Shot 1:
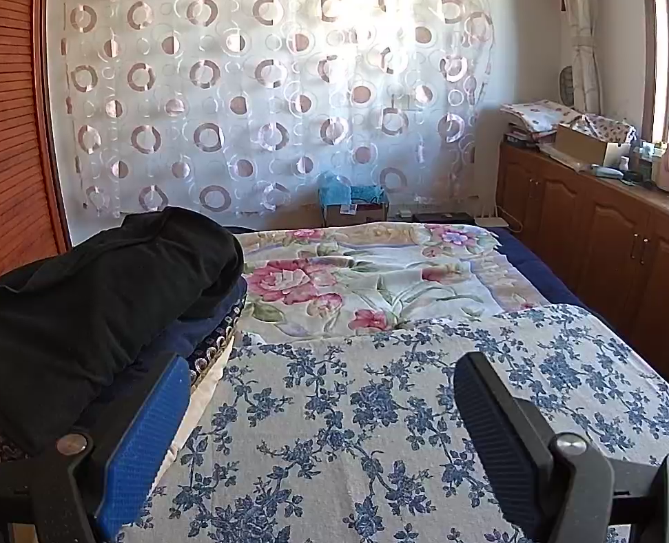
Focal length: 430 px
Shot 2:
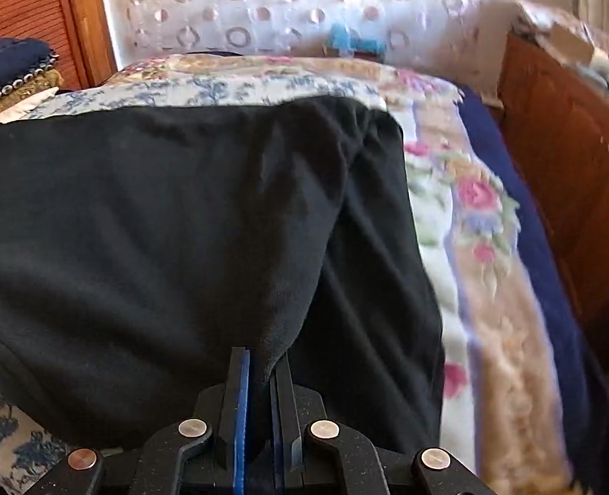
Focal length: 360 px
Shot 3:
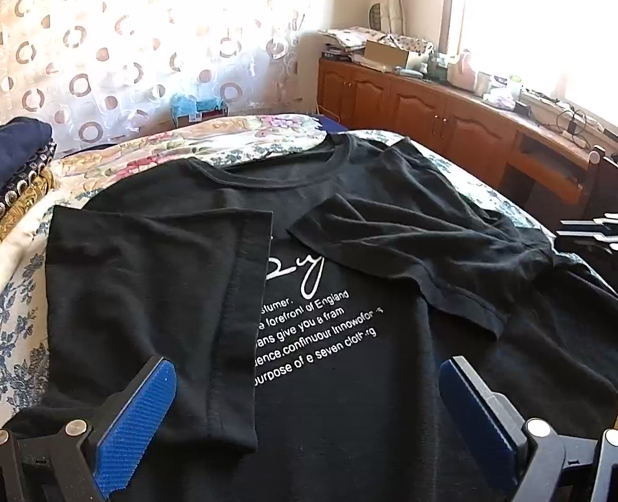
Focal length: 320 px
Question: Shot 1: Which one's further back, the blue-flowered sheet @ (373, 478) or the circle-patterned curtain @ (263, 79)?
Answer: The circle-patterned curtain.

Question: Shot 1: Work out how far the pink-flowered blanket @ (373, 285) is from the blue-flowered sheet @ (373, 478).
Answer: Approximately 0.78 m.

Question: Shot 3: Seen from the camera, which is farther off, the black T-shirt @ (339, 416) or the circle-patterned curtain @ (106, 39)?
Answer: The circle-patterned curtain.

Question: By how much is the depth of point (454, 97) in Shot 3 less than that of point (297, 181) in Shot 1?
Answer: 0.77 m.

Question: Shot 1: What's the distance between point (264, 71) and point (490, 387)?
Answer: Approximately 1.83 m.

